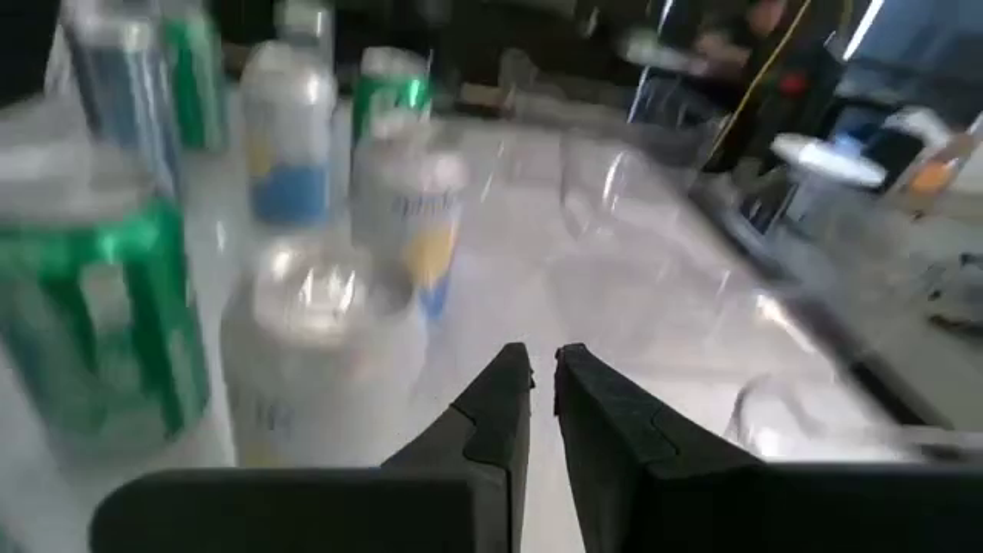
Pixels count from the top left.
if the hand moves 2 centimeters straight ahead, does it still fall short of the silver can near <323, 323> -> Yes
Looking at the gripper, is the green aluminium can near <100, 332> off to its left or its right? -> left
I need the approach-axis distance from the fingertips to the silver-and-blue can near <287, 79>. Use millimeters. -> 284
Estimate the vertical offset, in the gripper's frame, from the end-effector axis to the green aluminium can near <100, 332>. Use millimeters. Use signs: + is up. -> -28
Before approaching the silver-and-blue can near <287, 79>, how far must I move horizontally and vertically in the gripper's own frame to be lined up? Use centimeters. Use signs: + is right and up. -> (-16.1, 6.5)
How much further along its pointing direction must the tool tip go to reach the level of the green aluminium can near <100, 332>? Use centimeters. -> 6.9
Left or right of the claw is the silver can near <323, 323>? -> left
